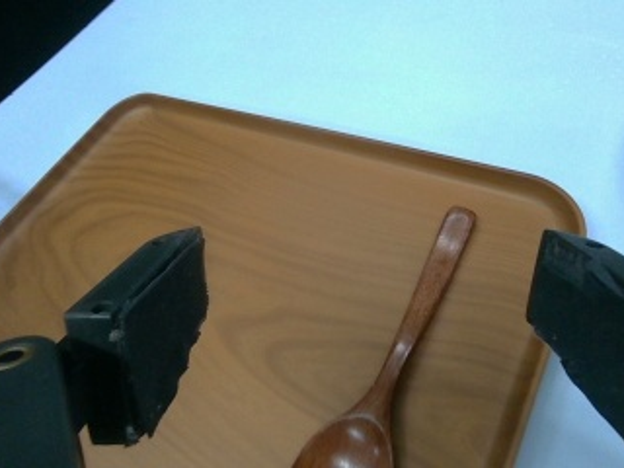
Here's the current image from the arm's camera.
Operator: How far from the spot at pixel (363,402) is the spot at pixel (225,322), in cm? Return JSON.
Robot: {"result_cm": 9.1}
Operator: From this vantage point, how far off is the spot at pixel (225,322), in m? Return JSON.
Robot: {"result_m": 0.240}
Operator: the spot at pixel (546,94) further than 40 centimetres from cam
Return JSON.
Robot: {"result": false}
